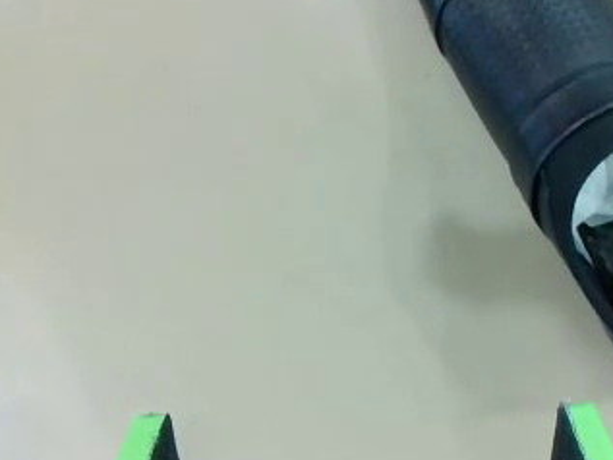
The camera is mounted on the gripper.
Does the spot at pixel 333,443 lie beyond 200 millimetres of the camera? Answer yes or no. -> yes
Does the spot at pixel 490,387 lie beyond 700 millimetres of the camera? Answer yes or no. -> no
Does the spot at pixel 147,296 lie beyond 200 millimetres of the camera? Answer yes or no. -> yes
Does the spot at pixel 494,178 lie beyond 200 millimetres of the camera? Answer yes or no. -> yes
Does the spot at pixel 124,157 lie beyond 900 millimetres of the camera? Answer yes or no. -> no
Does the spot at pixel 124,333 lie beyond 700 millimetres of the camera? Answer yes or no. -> no
